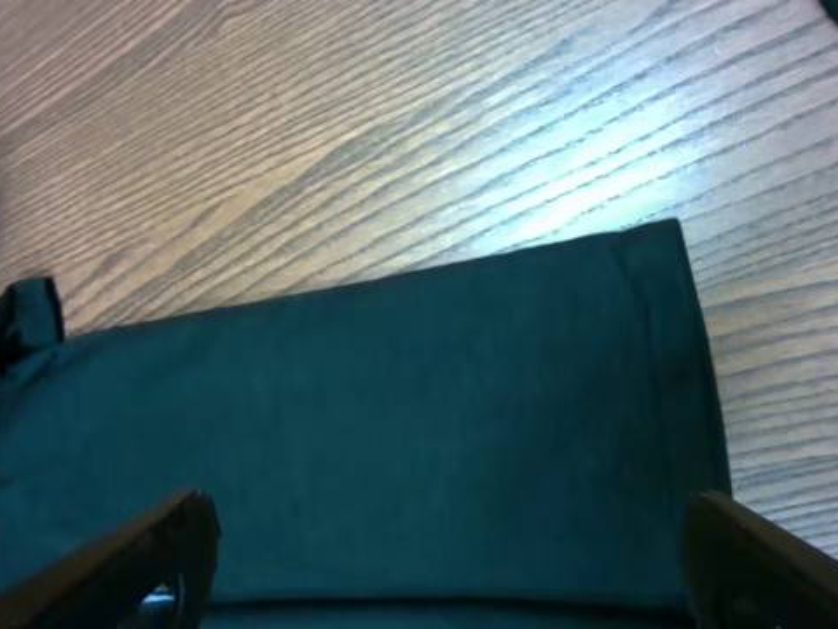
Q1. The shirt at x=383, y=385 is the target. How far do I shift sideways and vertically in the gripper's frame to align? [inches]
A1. 1.2 to the left, then 2.9 down

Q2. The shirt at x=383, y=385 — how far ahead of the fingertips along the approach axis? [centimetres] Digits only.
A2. 15.9

